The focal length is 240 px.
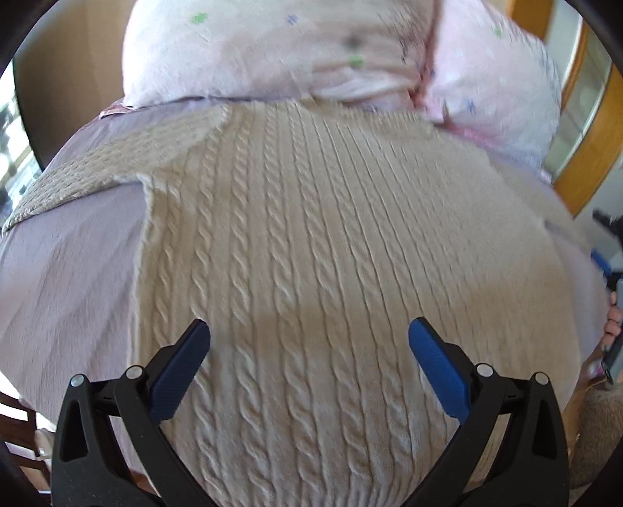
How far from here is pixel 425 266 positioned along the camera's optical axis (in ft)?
0.490

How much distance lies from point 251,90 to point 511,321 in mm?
375

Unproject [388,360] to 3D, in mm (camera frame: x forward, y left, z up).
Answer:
(113, -41, -56)

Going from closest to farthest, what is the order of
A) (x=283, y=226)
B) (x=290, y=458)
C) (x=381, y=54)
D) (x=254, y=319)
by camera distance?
(x=290, y=458) → (x=254, y=319) → (x=283, y=226) → (x=381, y=54)

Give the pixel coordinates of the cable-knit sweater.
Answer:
(331, 242)

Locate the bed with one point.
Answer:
[66, 273]

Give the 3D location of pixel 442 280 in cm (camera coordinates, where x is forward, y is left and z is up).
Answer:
(14.4, -8.9, -1.8)

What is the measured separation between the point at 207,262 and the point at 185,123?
197mm

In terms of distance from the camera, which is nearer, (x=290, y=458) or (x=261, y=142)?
(x=290, y=458)

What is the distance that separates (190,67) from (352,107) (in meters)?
0.232

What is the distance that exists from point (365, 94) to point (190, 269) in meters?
0.302

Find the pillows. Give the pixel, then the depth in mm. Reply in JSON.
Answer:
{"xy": [273, 51], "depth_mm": 220}

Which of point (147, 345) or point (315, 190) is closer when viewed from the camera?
point (147, 345)

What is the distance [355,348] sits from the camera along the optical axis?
115 millimetres

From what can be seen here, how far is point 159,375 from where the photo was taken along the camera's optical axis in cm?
6.2

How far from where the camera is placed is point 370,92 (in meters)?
0.265

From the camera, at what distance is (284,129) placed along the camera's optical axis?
0.222 meters

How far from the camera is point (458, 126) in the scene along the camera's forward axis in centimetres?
32.0

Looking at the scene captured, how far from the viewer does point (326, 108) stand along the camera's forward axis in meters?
0.261

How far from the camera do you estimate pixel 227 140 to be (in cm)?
20.1
